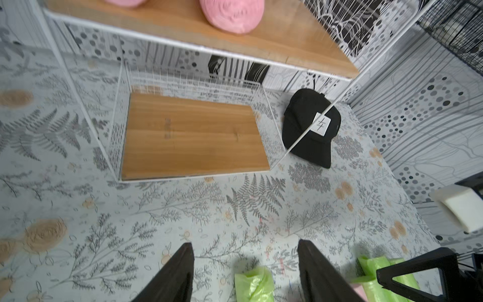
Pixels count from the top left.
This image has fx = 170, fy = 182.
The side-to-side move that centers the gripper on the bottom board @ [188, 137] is 12.1 cm left.
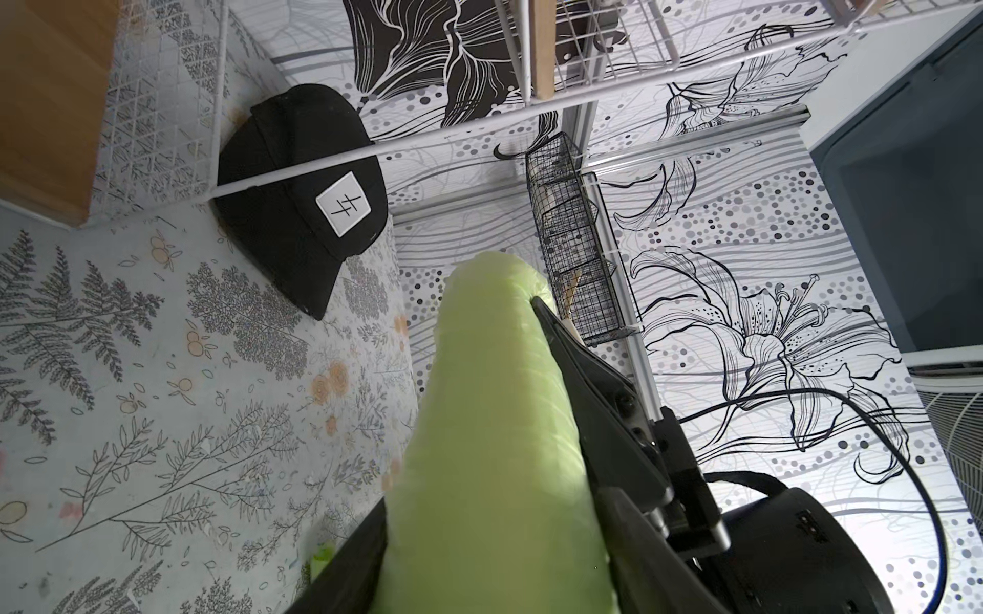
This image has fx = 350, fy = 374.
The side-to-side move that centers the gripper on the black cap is 18.9 cm left.
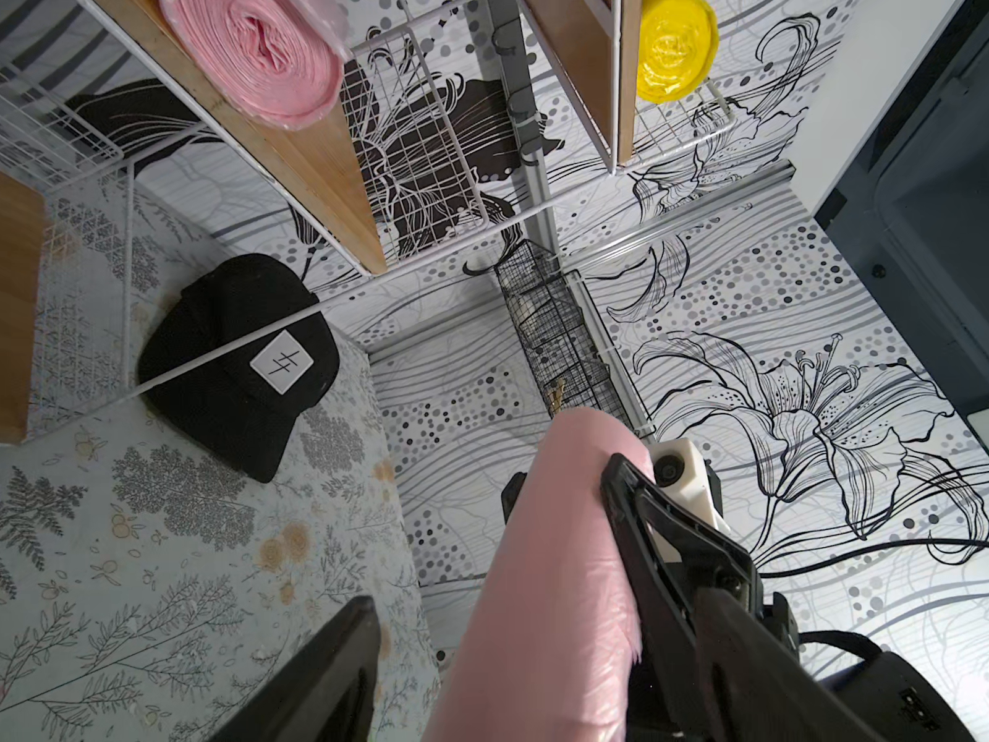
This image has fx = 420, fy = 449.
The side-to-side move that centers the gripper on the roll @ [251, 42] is 8.9 cm left.
